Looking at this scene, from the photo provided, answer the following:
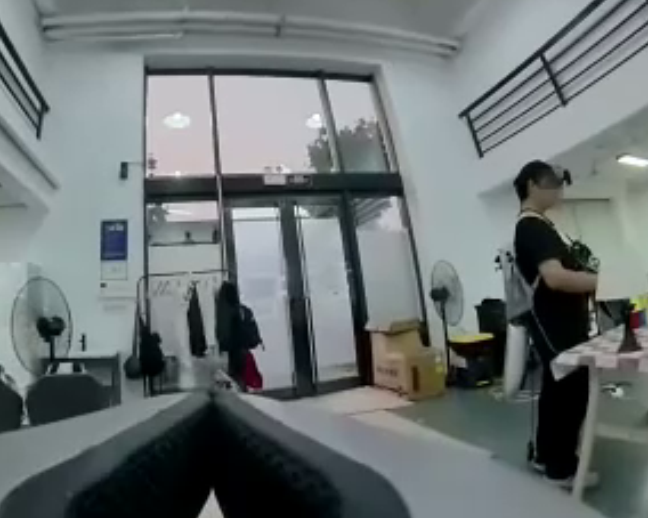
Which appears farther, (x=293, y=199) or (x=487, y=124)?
(x=487, y=124)

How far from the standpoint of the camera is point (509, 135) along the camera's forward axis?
4739mm

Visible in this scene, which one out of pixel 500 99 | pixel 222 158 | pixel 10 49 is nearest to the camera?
pixel 10 49

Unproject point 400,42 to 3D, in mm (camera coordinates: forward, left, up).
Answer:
(4883, -1341, 3260)

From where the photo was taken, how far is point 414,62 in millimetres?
5323

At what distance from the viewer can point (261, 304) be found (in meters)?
3.965

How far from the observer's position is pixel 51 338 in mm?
2053

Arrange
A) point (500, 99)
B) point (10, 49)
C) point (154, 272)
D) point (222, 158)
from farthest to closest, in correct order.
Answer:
point (500, 99)
point (222, 158)
point (154, 272)
point (10, 49)

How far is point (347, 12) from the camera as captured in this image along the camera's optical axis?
465.3 cm

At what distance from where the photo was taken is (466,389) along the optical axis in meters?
3.720

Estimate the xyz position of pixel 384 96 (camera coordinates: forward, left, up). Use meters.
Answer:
(5.120, -1.021, 2.445)

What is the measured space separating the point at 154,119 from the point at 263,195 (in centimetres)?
175.5

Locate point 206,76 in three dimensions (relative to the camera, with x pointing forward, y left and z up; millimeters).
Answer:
(4214, 1535, 2573)

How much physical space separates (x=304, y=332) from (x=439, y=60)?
16.526 ft

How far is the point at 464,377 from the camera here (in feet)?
12.352

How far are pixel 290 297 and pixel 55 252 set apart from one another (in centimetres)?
272.3

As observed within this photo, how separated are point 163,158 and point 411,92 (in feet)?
12.719

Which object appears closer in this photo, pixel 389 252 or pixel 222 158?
pixel 222 158

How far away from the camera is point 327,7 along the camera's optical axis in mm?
4548

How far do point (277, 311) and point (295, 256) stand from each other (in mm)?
701

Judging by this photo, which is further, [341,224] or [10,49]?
[341,224]

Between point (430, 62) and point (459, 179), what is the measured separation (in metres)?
2.120

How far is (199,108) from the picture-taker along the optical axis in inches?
161.00
